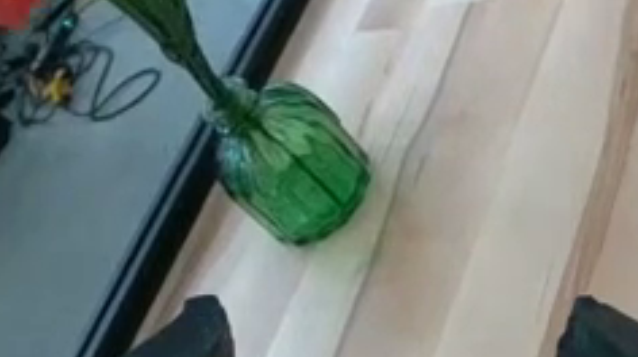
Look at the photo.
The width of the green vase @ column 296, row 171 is 8.4 centimeters.
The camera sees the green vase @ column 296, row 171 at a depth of 41.2 centimeters.
